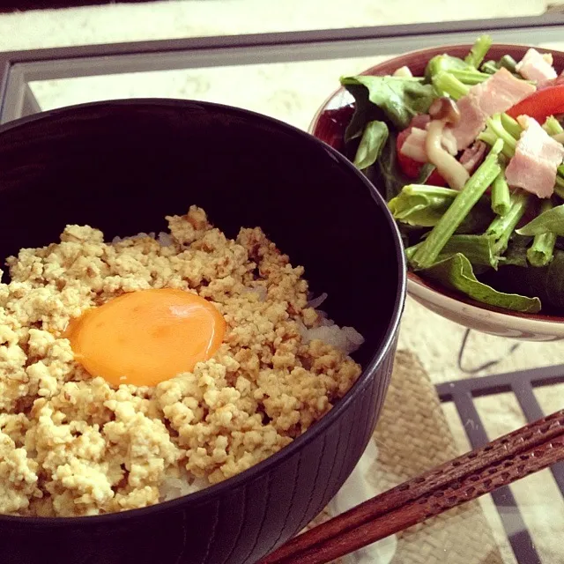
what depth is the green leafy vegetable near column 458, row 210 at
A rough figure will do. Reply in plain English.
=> In camera coordinates, the green leafy vegetable near column 458, row 210 has a depth of 33 centimeters.
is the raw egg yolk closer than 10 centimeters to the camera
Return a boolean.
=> False
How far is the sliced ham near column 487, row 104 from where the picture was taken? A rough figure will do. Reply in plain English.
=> In this image, the depth of the sliced ham near column 487, row 104 is roughly 36 centimeters.
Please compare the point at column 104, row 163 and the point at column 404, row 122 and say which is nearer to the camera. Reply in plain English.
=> Of the point at column 104, row 163 and the point at column 404, row 122, nearest the camera position is the point at column 104, row 163.
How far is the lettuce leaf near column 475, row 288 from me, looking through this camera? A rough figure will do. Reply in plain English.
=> The camera is separated from the lettuce leaf near column 475, row 288 by 31 centimeters.
